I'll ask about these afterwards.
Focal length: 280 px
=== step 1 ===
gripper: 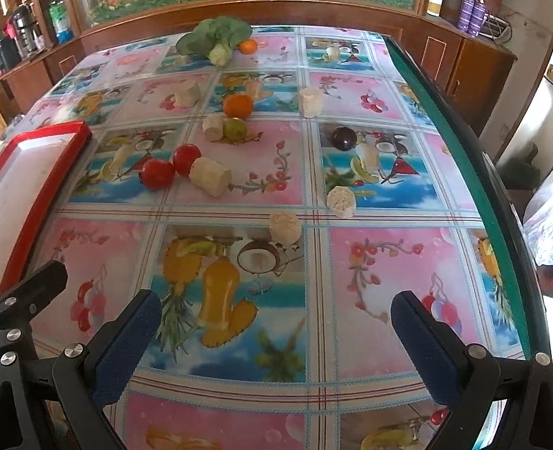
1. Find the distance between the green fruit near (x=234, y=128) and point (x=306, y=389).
0.251 m.
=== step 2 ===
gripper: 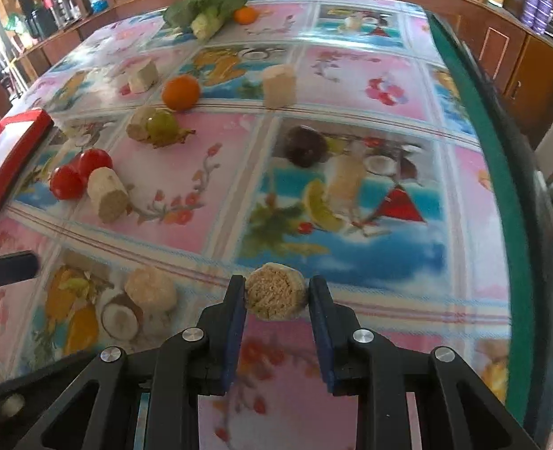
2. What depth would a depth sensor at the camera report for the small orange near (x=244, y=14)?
0.315 m.
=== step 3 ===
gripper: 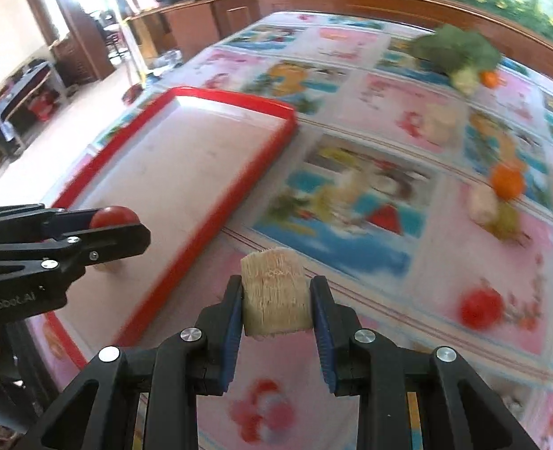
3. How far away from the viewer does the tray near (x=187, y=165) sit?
0.268 m.
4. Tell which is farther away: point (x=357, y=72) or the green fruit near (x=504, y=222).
Point (x=357, y=72).
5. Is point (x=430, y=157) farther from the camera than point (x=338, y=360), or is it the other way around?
Point (x=430, y=157).
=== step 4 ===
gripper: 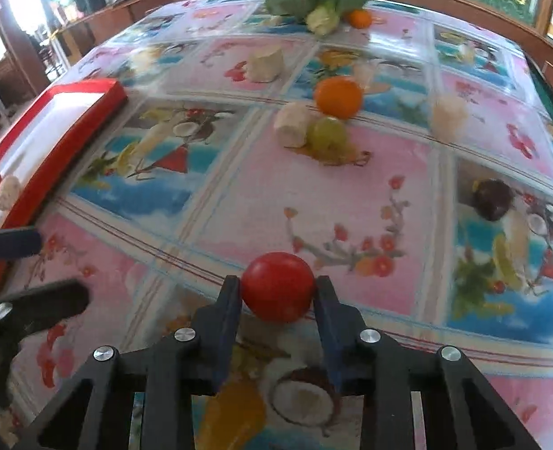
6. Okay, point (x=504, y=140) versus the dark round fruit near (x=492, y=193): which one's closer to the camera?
The dark round fruit near (x=492, y=193).
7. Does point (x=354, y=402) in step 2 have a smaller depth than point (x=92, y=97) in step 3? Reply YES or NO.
YES.
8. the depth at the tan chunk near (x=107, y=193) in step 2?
0.155 m.
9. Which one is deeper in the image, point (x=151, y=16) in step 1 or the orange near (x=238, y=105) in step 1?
Point (x=151, y=16) in step 1.
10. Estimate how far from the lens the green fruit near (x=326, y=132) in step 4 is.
0.161 m.
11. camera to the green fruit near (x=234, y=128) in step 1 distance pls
0.278 m.
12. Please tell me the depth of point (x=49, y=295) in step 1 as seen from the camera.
0.100 m.
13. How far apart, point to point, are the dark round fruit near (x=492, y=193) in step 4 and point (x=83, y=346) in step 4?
0.264 m.
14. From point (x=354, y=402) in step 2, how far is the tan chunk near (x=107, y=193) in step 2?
0.188 m.
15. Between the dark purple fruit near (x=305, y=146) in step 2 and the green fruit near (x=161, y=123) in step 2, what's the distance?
0.116 m.
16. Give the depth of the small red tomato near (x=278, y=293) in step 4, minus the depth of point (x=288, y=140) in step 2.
-0.068 m.
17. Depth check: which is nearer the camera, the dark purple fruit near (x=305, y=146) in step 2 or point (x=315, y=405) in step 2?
Point (x=315, y=405) in step 2.
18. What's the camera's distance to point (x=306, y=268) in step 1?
0.211 m.
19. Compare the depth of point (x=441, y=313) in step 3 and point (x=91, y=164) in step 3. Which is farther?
Point (x=91, y=164) in step 3.
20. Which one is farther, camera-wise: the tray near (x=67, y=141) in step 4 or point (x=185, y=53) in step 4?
Point (x=185, y=53) in step 4.
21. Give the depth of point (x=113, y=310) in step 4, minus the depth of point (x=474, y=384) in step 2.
0.083 m.
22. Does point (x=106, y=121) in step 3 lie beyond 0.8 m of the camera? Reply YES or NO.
YES.
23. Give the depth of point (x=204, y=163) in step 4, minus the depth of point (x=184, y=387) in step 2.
0.125 m.
